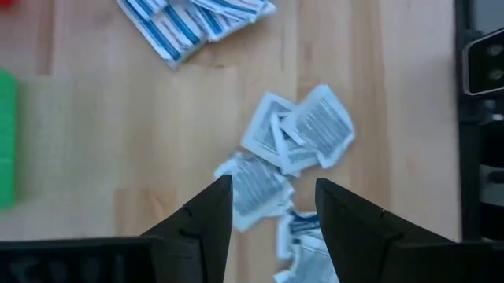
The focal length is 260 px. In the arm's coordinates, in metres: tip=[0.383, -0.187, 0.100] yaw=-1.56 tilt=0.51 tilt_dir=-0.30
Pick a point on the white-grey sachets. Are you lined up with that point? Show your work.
White-grey sachets: at (295, 137)
Spot straight below the gripper: (250, 183)
Gap right in the picture ~ 0.033 m
Gap up in the picture ~ 0.034 m
Picture right, in the arm's axes = (cos(yaw), sin(yaw)) = (cos(-1.56), sin(-1.56)) = (0.011, -1.000)
Picture up, in the arm's axes = (-sin(yaw), cos(yaw)) = (1.000, 0.011)
Move = gap right * picture right + gap up * picture up = 0.033 * (0.011, -1.000) + 0.034 * (1.000, 0.011) = (0.034, -0.033) m
Goal = tip + move = (0.383, -0.187) + (0.034, -0.033) = (0.417, -0.220) m
Distance to move = sqrt(0.034**2 + (-0.033)**2) = 0.047 m
Lined up (within 0.02 m)? 0.047 >= 0.02, so no
